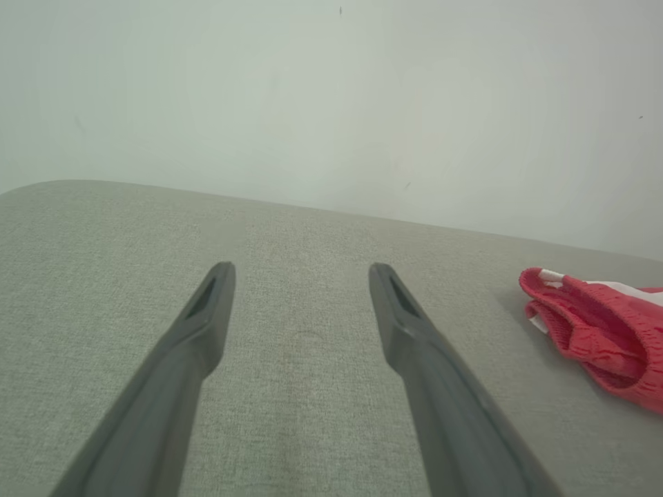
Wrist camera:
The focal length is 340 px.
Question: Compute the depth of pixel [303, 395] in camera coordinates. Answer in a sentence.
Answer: The distance from the camera to pixel [303, 395] comes out to 20.3 centimetres.

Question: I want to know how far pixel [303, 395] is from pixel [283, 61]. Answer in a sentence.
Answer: distance from pixel [303, 395] to pixel [283, 61] is roughly 48.5 centimetres

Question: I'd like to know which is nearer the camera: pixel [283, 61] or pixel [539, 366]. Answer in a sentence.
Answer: Between pixel [283, 61] and pixel [539, 366], the one closer to the camera is pixel [539, 366].

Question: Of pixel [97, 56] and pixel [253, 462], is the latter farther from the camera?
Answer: No

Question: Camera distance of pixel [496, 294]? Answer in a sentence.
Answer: Judging by eye, pixel [496, 294] is 34.0 centimetres from the camera.

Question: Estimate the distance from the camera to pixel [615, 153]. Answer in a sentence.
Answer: The camera sees pixel [615, 153] at a depth of 65.5 centimetres.

